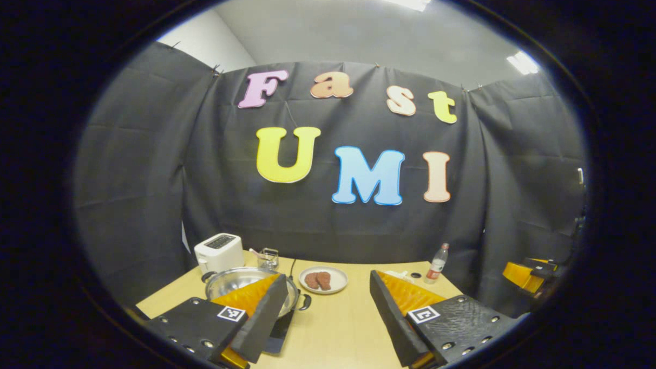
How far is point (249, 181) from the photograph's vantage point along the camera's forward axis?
0.824 m

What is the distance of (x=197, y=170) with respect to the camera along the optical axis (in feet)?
2.707

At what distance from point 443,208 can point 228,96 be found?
1.480 metres

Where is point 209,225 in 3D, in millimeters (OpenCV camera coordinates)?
(-725, 276, 843)

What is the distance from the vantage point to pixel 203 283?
39.7 cm

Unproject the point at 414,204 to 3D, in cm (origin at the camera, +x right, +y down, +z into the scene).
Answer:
(45.4, 11.2, 81.6)

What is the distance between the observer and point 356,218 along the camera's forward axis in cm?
82.7

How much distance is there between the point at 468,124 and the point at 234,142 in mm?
1424

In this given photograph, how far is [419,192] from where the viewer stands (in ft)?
2.667

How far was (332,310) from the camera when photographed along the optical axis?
40.9cm

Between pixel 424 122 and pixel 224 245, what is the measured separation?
1.191 m

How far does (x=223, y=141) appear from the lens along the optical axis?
32.05 inches

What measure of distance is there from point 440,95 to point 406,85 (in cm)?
24.7

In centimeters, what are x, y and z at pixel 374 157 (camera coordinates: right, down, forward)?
(22.7, -14.8, 80.9)

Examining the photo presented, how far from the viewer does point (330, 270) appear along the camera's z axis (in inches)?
26.00

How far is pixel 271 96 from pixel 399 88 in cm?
71.3

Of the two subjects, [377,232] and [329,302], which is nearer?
[329,302]

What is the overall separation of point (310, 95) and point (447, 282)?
4.145ft

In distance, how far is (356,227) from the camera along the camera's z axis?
829mm

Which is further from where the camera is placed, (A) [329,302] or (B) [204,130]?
(B) [204,130]

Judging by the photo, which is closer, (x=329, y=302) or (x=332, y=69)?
(x=329, y=302)
